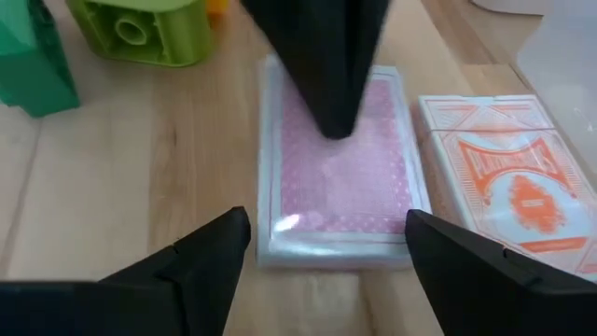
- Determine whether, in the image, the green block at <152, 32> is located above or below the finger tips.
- The green block at <152, 32> appears above the finger tips in the image.
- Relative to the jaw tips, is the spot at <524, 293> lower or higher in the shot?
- The spot at <524, 293> is lower in the shot.
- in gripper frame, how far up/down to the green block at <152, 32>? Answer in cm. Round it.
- It's 7 cm up in the gripper's frame.
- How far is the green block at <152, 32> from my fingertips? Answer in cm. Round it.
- 12 cm, roughly.
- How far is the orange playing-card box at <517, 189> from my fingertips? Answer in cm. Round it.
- 8 cm, roughly.
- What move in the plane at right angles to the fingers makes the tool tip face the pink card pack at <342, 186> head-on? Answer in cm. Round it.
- I'd say 1 cm right and 1 cm up.
